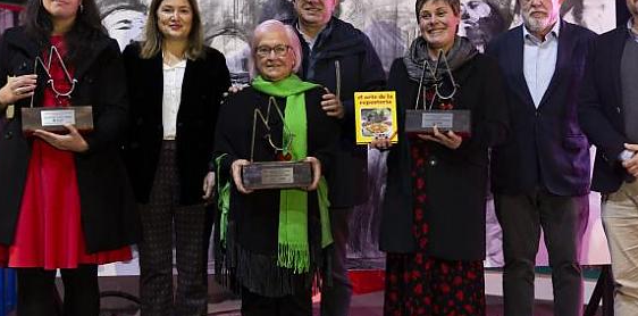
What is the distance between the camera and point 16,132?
2753 mm

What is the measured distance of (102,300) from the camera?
522 centimetres

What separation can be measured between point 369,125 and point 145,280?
1179 millimetres

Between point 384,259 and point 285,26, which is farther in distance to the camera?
point 384,259

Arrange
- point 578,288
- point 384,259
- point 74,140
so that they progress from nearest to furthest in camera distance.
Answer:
point 74,140 → point 578,288 → point 384,259

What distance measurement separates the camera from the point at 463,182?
286 centimetres

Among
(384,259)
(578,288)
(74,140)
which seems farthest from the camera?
(384,259)

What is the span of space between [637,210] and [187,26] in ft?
6.44

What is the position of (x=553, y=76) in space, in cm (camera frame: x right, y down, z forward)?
(100, -35, 313)

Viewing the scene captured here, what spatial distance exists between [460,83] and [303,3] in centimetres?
83

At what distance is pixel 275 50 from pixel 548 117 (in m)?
1.20

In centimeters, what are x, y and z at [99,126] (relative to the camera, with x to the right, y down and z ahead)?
(-82, -12, 281)

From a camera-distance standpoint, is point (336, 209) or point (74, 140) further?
point (336, 209)

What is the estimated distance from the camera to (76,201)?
9.12ft

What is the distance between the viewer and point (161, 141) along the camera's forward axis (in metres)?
3.10

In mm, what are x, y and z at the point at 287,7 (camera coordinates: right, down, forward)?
(-168, -815, 4060)

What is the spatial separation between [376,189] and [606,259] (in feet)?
4.24

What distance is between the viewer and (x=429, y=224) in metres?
2.86

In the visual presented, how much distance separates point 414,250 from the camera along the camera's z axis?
2884 millimetres

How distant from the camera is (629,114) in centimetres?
284

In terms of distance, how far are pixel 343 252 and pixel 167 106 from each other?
992 millimetres

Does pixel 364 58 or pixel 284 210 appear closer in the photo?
pixel 284 210

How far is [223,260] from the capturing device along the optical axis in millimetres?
2860
